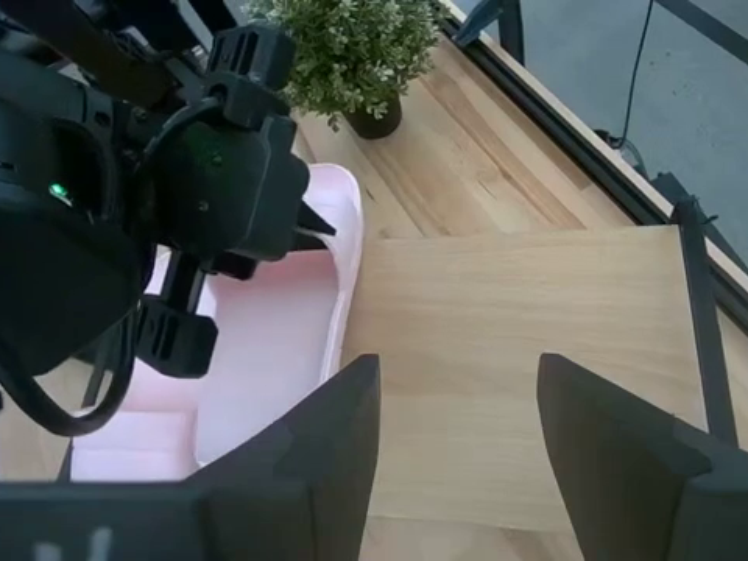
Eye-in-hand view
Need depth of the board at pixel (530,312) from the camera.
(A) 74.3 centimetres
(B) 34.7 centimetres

(B)

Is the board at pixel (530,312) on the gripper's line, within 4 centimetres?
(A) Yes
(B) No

(B)

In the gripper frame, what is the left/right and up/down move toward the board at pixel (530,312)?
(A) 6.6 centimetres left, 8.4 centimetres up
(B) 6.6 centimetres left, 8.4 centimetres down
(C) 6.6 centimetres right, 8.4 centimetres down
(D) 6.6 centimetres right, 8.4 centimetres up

(C)

